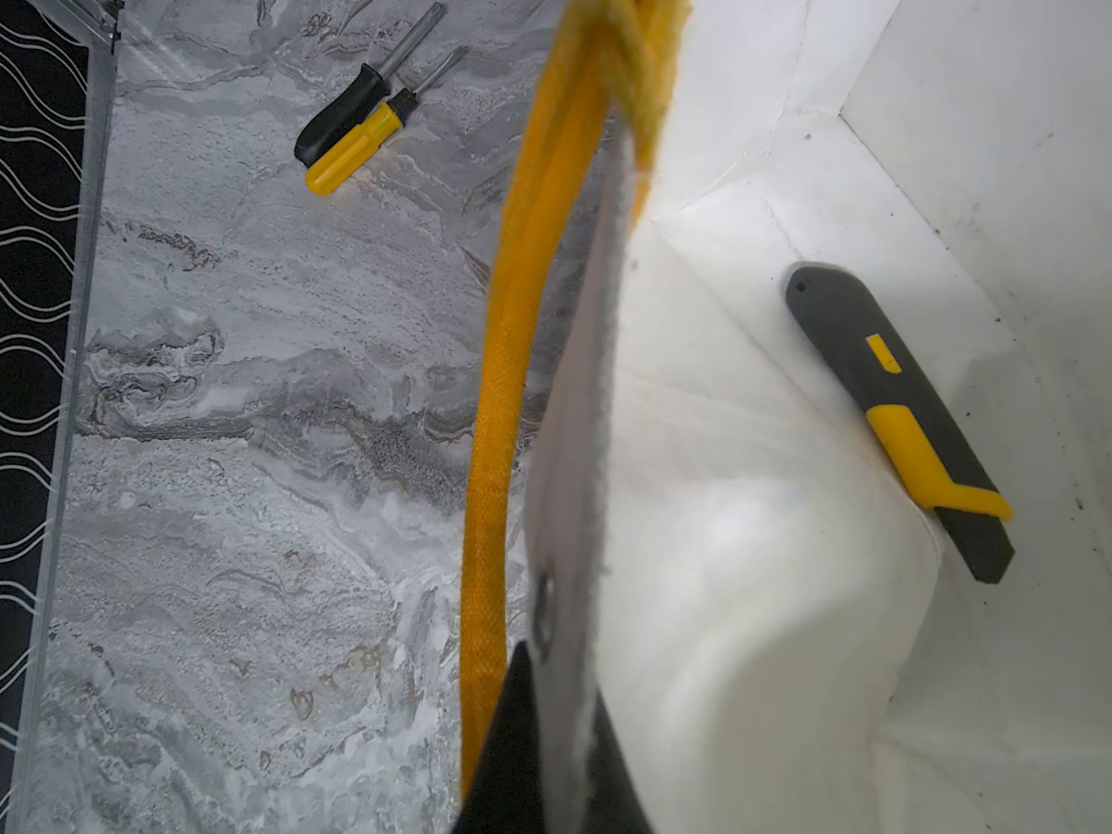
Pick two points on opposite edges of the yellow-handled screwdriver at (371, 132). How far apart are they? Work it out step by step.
Real size ≈ 14.0 cm
Edges: (310, 189), (465, 46)
Size in pixels = √((465 - 310)² + (189 - 46)²) = 211 px
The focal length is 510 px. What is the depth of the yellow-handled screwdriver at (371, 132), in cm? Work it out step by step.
Depth = focal length × real size / size in pixels = 510 × 14.0 / 211 = 33.8 cm
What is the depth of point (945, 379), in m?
0.260
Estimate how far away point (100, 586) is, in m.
0.327
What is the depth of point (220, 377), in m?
0.340
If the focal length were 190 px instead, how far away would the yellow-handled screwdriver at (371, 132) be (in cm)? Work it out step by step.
Depth = focal length × real size / size in pixels = 190 × 14.0 / 211 = 12.6 cm
